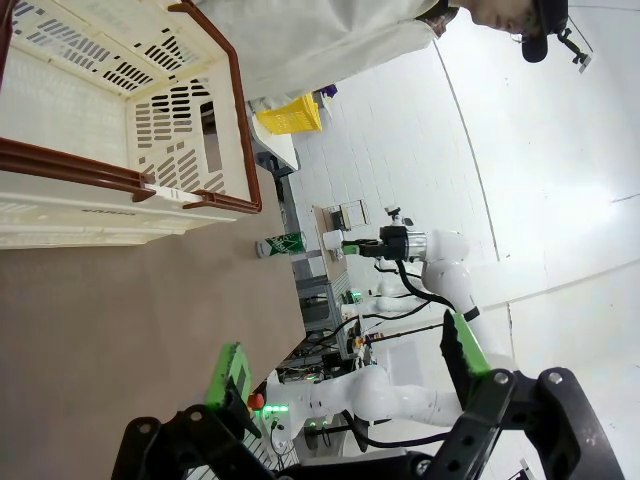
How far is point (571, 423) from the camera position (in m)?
0.073

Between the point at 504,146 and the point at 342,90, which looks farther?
the point at 342,90

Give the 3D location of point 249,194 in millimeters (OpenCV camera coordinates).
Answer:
(-92, -66, 457)

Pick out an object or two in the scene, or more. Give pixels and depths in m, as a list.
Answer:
- can (282,245): 1.034 m
- basket (101,170): 0.187 m

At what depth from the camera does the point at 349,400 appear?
38.95 inches

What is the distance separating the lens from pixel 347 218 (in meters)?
3.059

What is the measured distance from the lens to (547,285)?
3.510 meters

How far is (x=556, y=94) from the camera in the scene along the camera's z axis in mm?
3330

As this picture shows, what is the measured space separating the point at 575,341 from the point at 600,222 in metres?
1.410

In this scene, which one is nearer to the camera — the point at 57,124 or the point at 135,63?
the point at 57,124

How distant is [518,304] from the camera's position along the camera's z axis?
365.9 centimetres

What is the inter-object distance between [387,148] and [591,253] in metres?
2.686

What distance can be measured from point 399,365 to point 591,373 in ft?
8.538

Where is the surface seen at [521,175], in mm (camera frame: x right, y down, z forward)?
(2215, -780, 3552)

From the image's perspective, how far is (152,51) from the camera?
400 millimetres

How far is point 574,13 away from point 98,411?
18.079 ft

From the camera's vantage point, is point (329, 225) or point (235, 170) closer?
point (235, 170)

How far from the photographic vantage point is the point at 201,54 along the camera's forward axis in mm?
442
